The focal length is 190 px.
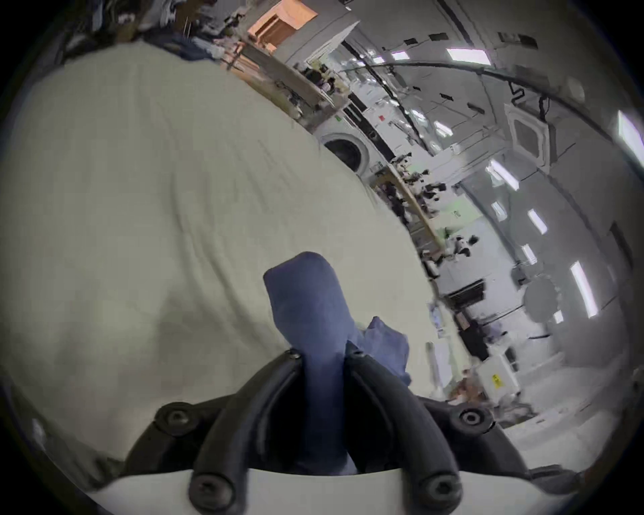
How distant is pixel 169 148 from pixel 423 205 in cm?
265.1

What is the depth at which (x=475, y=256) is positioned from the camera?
4201mm

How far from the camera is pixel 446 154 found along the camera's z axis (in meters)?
5.228

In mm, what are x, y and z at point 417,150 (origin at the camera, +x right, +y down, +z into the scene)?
(3903, -4412, 6396)

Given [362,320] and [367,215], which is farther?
[367,215]

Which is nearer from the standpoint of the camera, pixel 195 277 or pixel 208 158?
pixel 195 277

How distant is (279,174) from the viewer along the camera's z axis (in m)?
0.414

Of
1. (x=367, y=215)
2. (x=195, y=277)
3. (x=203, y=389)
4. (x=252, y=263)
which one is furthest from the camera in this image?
(x=367, y=215)

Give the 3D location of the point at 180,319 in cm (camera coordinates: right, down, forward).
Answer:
(-13.9, 6.0, 14.9)

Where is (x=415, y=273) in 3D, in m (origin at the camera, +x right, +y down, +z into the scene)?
(0.494, 0.083, 0.936)

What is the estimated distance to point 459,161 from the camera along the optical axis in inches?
198.03

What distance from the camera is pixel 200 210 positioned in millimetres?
218

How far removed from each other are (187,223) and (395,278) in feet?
2.091

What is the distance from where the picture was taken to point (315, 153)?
2.310 ft

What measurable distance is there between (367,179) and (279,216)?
138.3cm

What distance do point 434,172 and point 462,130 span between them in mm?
2390

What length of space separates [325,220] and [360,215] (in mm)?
269

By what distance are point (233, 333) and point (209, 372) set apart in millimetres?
53

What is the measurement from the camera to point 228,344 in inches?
6.92

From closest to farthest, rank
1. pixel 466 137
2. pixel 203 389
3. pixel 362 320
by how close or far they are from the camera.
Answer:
pixel 203 389 → pixel 362 320 → pixel 466 137

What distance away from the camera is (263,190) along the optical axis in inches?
13.39

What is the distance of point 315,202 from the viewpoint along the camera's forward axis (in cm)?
47.6

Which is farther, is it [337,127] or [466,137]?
[466,137]
